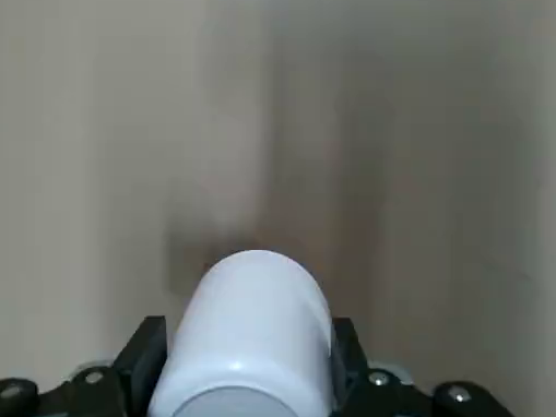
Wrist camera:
Find the depth of the spot at pixel x=87, y=286.
(A) 8.6 in
(B) 12.3 in
Answer:
(A) 8.6 in
What's the camera-distance offset of the spot at pixel x=223, y=180 beyond the spot at pixel x=295, y=400?
(A) 8.2 in
(B) 12.5 in
(C) 5.3 in
(D) 3.5 in
Answer:
(D) 3.5 in
what is distance of the white cup @ x=250, y=350 to the camera
(A) 3.1 in
(B) 5.1 in
Answer:
(B) 5.1 in
Relative to the camera, is the spot at pixel x=94, y=393 farther off than the spot at pixel x=115, y=110?
(A) Yes
(B) No
Answer:
(B) No
